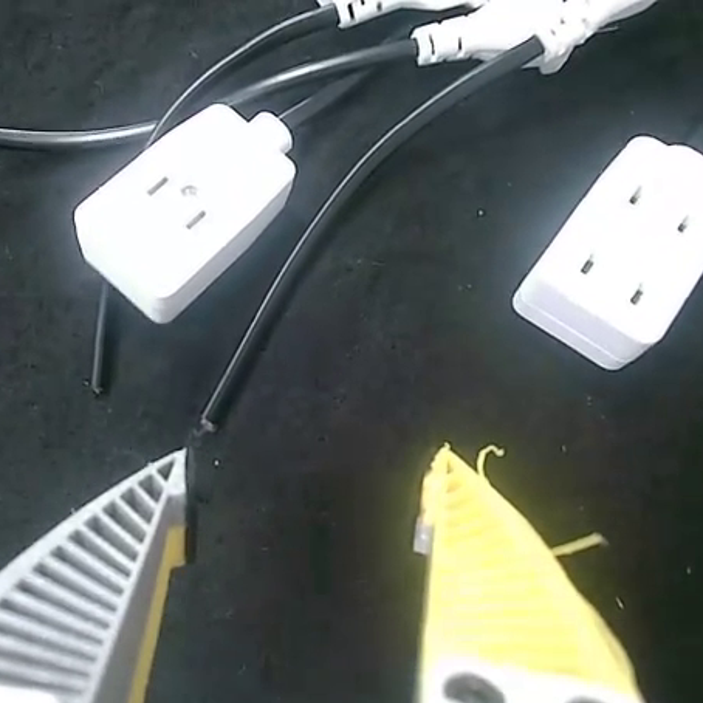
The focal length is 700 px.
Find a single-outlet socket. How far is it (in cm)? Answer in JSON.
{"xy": [185, 209], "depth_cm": 16.2}
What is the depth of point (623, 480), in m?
0.157
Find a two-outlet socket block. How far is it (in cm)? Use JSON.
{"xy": [629, 248], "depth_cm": 15.0}
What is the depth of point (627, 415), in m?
0.161
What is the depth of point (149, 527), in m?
0.104
